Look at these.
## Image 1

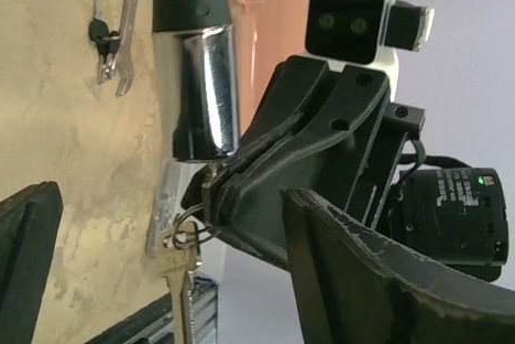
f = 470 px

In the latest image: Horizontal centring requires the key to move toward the right.
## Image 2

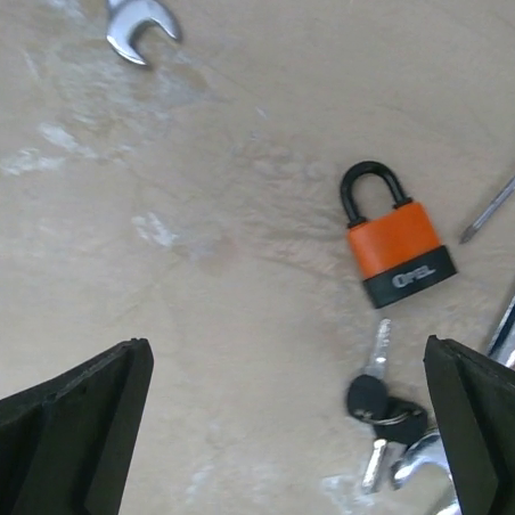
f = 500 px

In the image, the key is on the right.
